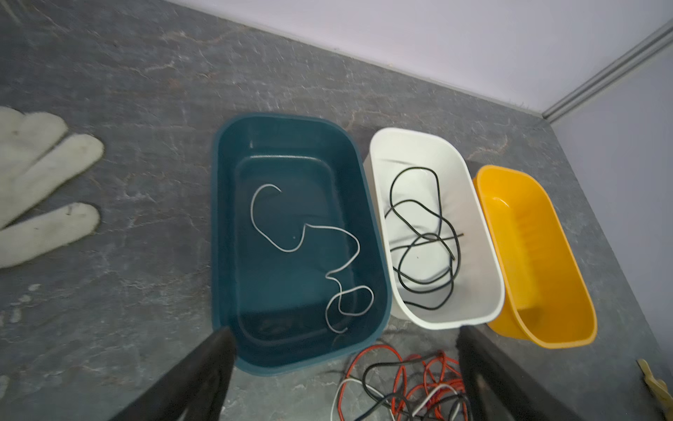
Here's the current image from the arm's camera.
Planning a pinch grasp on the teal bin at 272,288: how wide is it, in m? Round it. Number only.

0.16

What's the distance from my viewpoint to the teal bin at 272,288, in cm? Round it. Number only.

26

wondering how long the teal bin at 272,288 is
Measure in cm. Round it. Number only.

24

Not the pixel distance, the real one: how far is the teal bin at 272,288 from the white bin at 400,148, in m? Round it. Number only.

0.26

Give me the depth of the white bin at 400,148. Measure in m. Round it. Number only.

0.37

